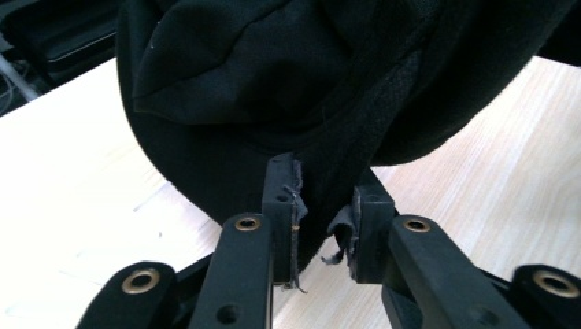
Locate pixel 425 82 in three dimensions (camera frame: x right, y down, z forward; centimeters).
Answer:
(3.4, -2.0, 7.4)

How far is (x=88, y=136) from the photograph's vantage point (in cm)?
32.8

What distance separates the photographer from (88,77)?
1.305 feet

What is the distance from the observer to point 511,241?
0.226m

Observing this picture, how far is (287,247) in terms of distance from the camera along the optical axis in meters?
0.082

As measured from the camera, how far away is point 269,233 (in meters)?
0.071

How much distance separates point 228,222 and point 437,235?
5.1cm

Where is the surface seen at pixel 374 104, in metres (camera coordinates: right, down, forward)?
(0.022, -0.016, 0.077)

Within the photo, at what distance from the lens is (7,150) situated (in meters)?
0.322

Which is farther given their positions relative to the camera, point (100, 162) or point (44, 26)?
point (44, 26)

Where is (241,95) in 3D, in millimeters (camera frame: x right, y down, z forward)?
(-24, -34, 147)

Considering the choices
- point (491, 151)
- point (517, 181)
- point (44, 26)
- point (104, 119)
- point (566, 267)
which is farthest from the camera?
point (44, 26)

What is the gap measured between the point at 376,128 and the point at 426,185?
8.23 inches

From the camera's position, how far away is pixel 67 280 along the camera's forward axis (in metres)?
0.229

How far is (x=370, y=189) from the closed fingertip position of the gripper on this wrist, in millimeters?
31

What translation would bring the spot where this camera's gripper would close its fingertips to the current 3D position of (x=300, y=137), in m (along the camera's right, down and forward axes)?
(-0.004, -0.022, 0.043)

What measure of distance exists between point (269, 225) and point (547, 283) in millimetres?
58

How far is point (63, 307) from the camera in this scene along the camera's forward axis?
0.709ft

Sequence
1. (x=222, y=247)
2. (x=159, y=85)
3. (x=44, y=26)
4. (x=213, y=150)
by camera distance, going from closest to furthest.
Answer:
(x=222, y=247) < (x=159, y=85) < (x=213, y=150) < (x=44, y=26)

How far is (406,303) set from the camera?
2.86 inches

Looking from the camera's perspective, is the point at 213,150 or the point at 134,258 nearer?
the point at 213,150

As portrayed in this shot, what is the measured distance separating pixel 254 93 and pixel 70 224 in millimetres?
227

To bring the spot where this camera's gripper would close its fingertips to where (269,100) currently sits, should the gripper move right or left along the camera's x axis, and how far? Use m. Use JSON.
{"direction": "left", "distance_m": 0.020}

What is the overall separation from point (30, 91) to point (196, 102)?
1689mm

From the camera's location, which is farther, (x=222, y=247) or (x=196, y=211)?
(x=196, y=211)

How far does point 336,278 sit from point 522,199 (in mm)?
172

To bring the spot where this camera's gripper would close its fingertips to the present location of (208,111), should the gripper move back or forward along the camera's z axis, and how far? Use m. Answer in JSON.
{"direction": "forward", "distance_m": 0.037}
